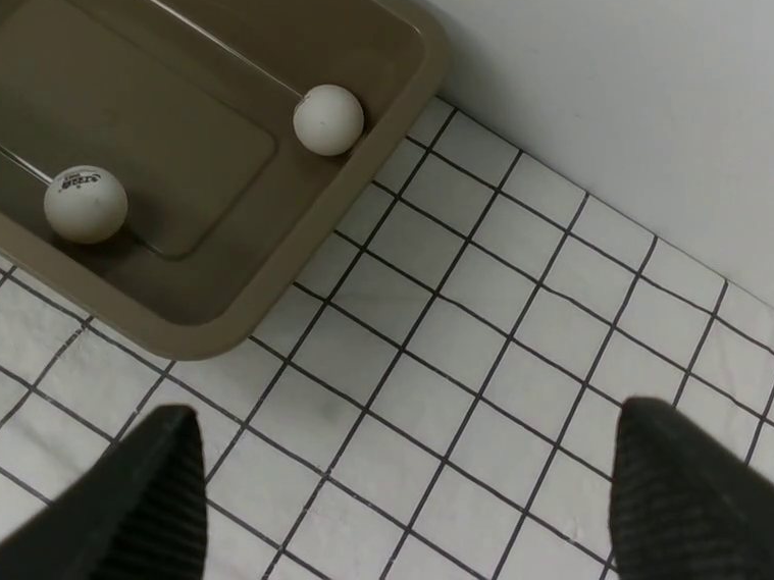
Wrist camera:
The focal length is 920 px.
Q1. need width of the printed ball near x=85, y=204
A1. roughly 0.041 metres

Q2. From this vantage point, how far off is the printed ball near x=85, y=204?
A2. roughly 0.463 metres

